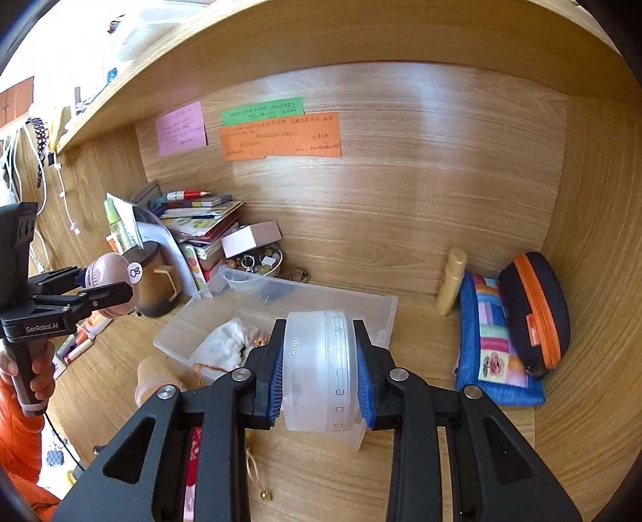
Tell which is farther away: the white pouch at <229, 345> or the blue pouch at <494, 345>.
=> the white pouch
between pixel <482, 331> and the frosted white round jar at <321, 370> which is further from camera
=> pixel <482, 331>
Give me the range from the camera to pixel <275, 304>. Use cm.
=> 35.8 cm
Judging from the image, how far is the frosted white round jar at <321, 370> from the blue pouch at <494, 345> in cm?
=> 23.4 cm
